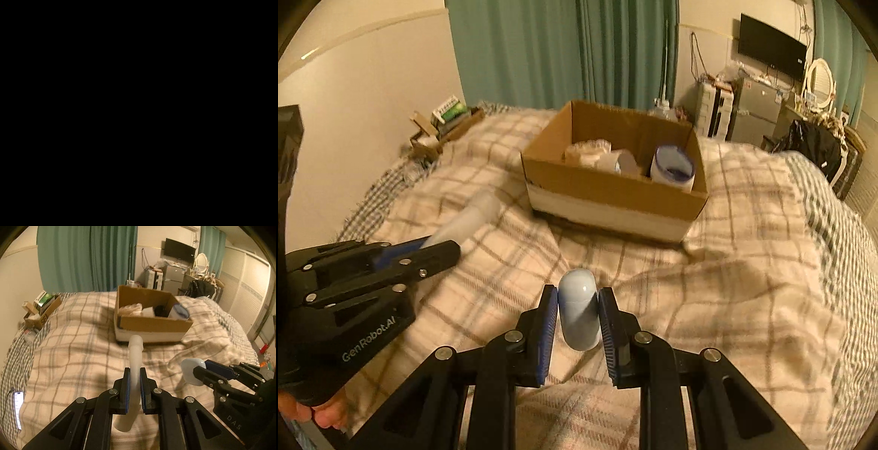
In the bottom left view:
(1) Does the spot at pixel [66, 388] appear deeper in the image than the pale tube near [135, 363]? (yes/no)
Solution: yes
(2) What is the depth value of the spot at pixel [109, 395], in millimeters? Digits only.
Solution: 73
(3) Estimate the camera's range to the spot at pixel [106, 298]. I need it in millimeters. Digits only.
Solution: 415
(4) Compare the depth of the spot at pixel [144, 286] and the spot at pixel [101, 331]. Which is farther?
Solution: spot at pixel [144, 286]
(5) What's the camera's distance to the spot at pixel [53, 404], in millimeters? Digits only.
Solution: 116
